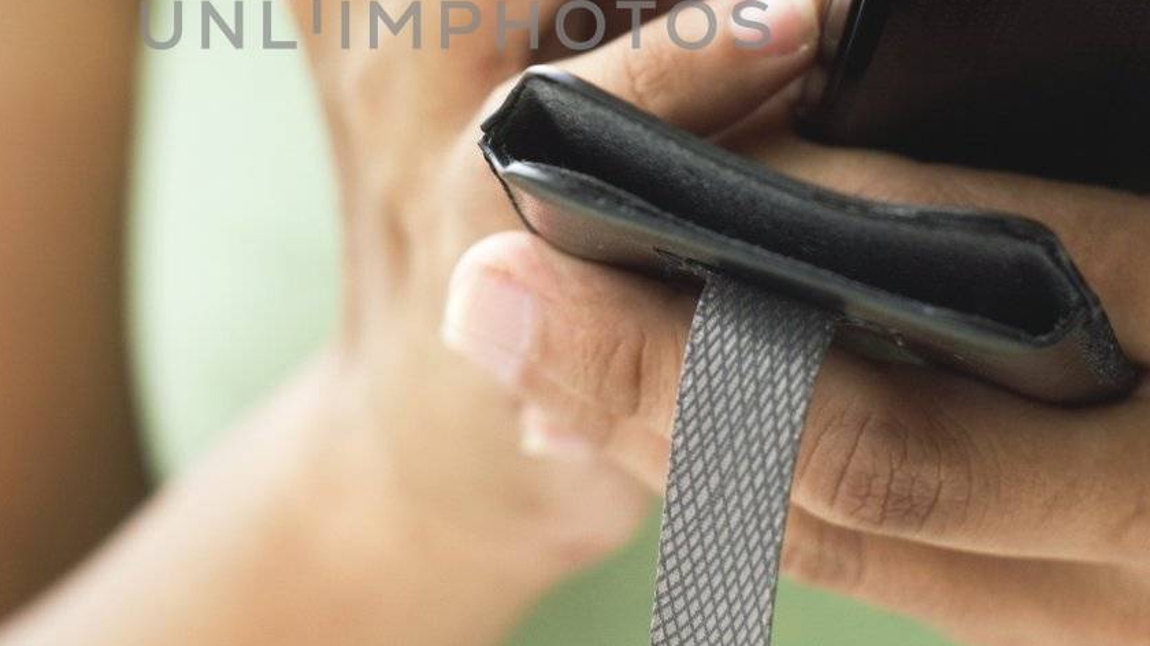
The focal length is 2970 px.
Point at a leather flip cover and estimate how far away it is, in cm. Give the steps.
Pixel: (801, 240)
Endpoints: (482, 130), (1130, 367)
Apparent span = √((1130 - 482)² + (367 - 130)²) = 690 px
True span ≈ 7.2 cm
Distance = focal length · true span / apparent span = 2970 · 7.2 / 690 = 31.0 cm
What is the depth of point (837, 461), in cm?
34.3
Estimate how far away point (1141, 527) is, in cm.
35.2
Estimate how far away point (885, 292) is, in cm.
30.3
